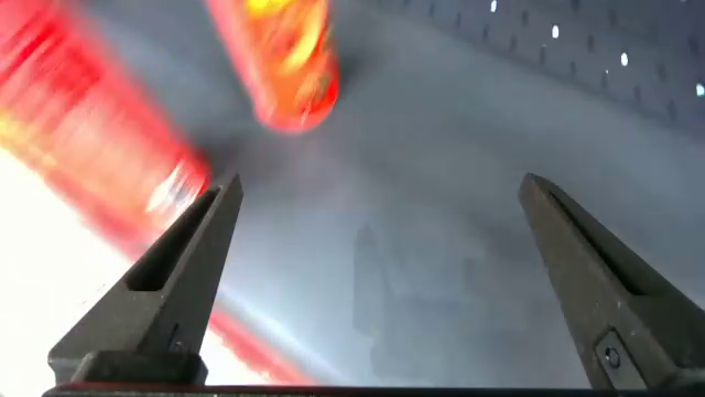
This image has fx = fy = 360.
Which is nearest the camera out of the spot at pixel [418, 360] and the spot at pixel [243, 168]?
spot at pixel [418, 360]
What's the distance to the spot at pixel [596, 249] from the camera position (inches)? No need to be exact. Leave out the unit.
4
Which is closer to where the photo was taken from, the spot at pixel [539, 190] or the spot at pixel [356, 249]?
spot at pixel [539, 190]
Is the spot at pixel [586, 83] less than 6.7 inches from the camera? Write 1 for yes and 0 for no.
0
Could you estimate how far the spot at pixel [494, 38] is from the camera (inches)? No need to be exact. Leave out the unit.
12
